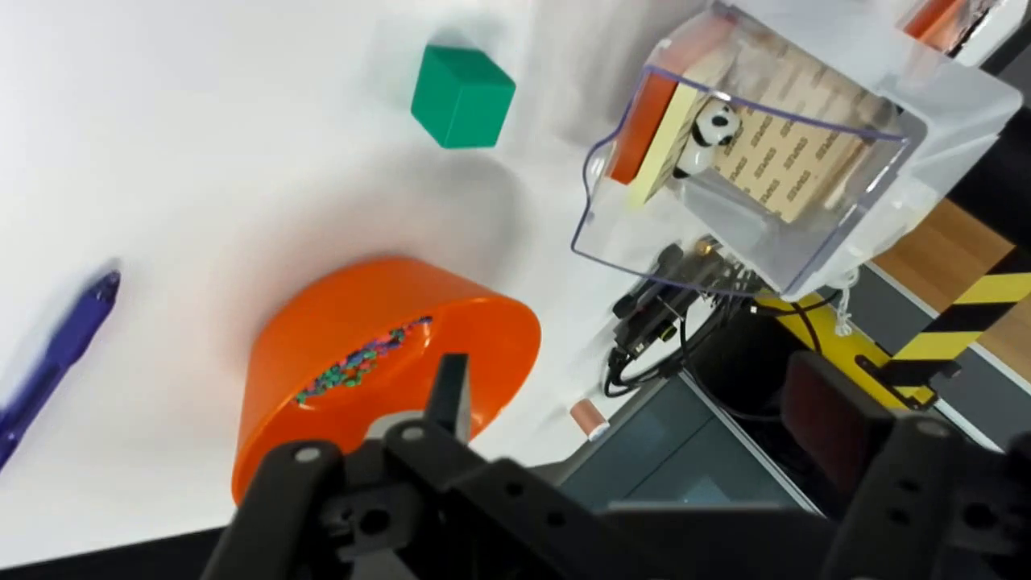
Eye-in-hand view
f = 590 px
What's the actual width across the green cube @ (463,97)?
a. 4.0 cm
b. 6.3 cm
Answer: a. 4.0 cm
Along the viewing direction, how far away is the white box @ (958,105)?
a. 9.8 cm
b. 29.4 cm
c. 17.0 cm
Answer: b. 29.4 cm
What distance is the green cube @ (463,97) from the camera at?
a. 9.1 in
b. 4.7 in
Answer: a. 9.1 in
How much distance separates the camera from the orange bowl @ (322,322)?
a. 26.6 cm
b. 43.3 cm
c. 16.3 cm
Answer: a. 26.6 cm
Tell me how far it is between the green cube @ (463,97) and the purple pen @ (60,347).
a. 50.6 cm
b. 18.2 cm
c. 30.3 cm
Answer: b. 18.2 cm
